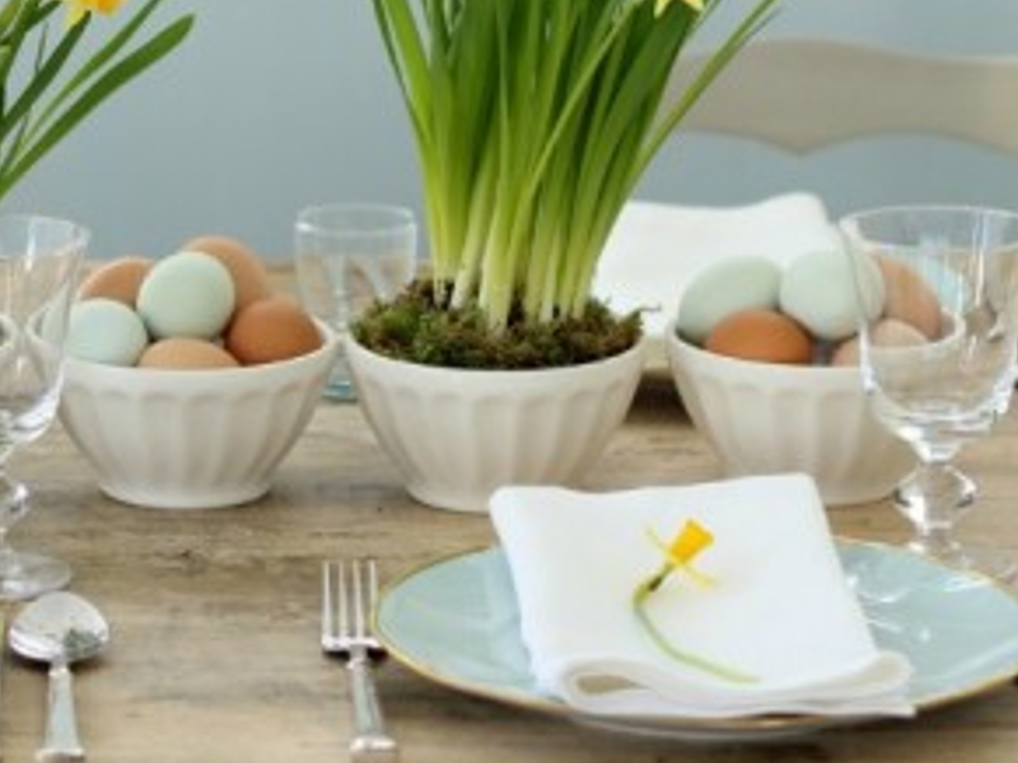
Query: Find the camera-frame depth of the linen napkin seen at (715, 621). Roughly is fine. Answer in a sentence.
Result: The estimated depth of the linen napkin seen at (715, 621) from the camera is 6 feet.
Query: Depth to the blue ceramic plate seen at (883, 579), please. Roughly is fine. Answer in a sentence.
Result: Measured from the camera, the blue ceramic plate seen at (883, 579) is 6 feet away.
